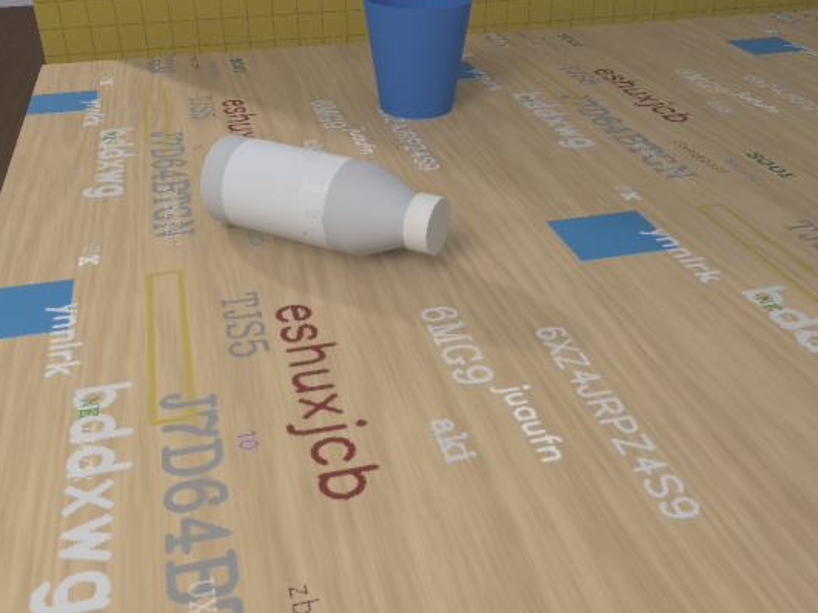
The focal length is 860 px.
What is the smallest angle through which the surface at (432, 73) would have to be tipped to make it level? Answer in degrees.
81

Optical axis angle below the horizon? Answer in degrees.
32

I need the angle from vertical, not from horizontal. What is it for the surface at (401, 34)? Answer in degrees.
8

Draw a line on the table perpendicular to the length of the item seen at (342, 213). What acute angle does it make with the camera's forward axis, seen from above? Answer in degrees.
27

